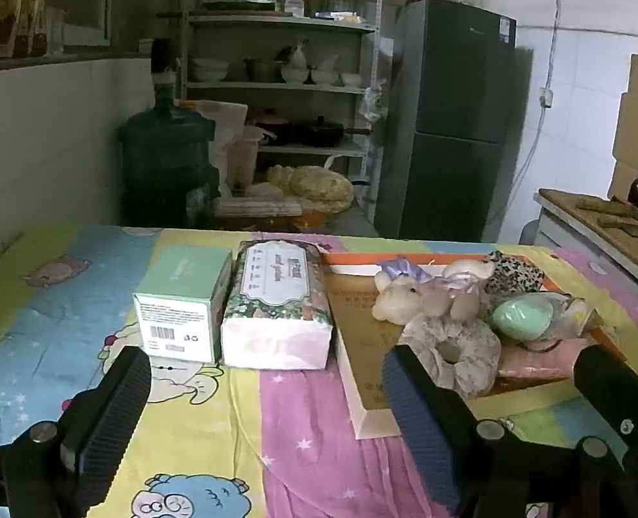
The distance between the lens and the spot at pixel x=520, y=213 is 6.9 ft.
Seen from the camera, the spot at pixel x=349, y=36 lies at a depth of 6.6 ft.
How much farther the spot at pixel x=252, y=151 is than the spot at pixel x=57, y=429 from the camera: 4.6 ft.
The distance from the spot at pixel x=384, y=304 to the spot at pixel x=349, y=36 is 7.0 ft.
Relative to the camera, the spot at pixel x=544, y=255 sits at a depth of 1.9 ft.
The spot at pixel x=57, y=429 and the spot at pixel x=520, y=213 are 8.0 ft apart.
